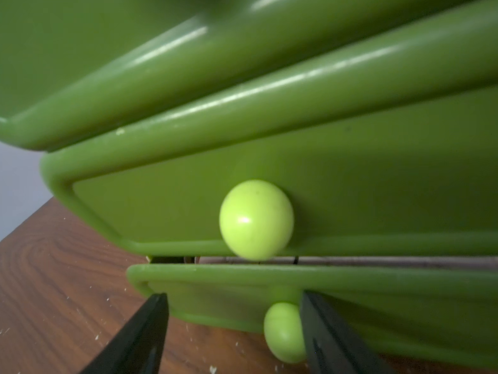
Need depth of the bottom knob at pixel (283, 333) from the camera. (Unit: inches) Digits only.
3.7
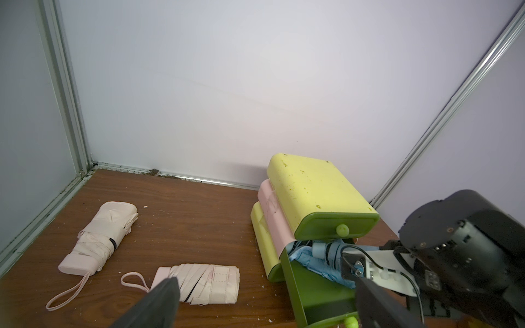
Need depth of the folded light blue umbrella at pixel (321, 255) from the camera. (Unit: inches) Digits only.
14.1
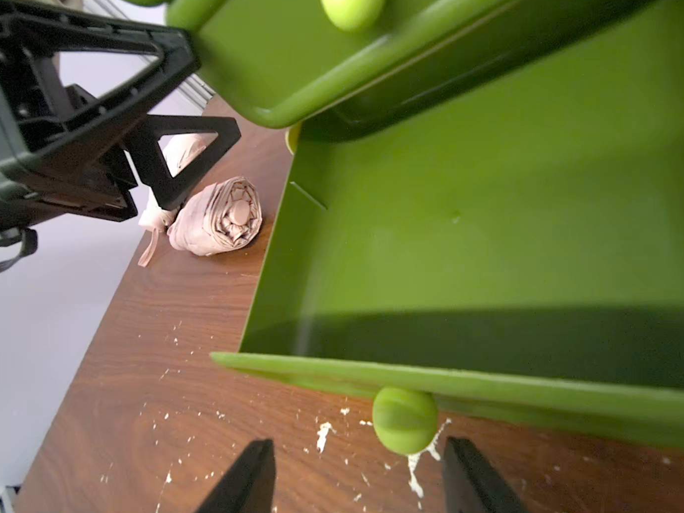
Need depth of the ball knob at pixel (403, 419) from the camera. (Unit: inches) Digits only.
4.4
